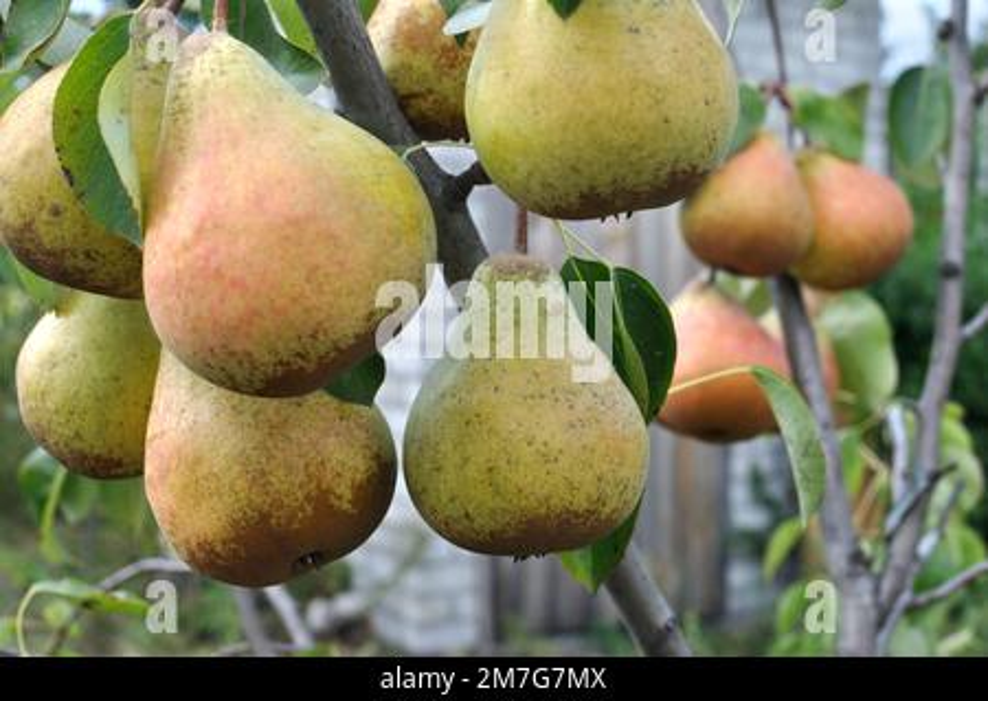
How far away from the viewer does the green leaf at x=88, y=132 sit? Give it in cm.
Answer: 63.0
Estimate the distance between the camera and the pear at x=273, y=227. Give it in cm.
Answer: 59.2
distance camera point x=34, y=18
Give it in cm.
Answer: 67.4
How far is point x=34, y=18 from the pear at x=273, y=227? Give it in cm.
Answer: 13.5
